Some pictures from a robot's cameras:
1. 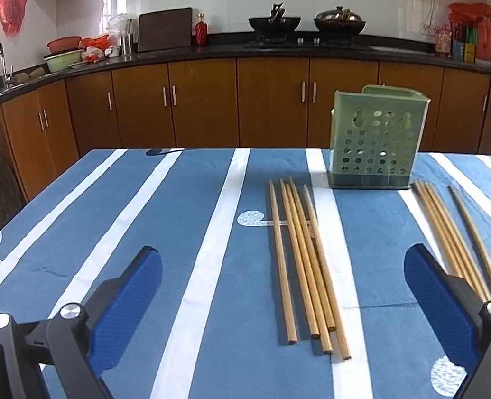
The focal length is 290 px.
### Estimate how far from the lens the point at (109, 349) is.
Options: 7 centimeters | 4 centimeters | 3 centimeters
7 centimeters

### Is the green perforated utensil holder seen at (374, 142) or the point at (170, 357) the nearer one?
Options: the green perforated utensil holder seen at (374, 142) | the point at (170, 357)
the point at (170, 357)

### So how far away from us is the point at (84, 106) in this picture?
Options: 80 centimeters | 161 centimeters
161 centimeters

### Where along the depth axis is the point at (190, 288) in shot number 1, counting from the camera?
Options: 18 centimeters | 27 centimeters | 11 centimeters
27 centimeters

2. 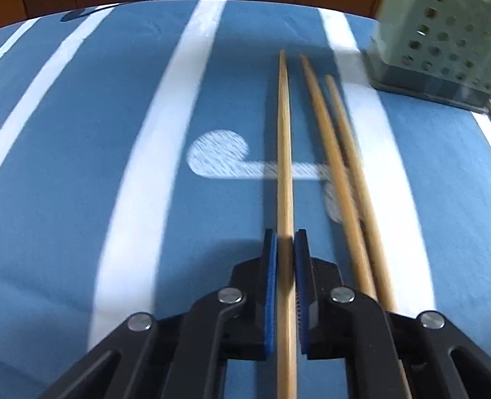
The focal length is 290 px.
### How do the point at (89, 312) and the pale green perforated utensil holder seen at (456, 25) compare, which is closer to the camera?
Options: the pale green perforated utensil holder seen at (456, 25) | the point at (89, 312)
the point at (89, 312)

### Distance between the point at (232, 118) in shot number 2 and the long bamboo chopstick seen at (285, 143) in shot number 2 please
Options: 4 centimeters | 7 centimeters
4 centimeters

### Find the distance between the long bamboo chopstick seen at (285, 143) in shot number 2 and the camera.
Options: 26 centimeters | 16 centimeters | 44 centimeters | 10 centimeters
16 centimeters

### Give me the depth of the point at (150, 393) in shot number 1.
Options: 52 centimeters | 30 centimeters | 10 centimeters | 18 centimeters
18 centimeters

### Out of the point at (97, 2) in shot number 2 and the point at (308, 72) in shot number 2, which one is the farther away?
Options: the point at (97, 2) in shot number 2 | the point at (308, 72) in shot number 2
the point at (97, 2) in shot number 2

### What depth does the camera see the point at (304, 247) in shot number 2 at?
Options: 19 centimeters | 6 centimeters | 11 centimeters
11 centimeters

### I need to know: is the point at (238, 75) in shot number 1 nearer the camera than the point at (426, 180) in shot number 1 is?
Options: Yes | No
No

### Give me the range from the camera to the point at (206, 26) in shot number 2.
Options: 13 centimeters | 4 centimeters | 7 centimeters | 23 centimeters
23 centimeters

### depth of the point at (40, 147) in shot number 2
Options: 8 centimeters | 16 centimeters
16 centimeters

